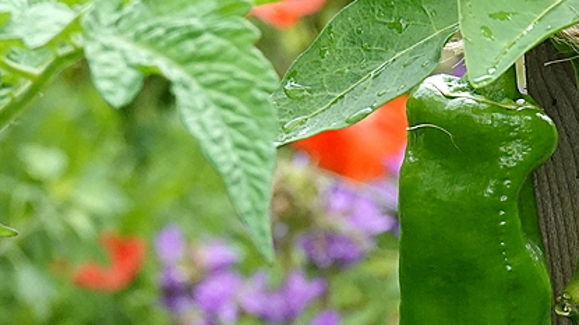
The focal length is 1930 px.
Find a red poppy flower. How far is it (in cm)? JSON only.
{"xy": [362, 144], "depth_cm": 113.2}
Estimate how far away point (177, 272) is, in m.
1.065
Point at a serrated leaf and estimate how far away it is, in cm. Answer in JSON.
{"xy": [197, 74], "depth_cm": 35.8}
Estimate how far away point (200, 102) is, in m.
0.355
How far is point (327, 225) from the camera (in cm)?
100.2
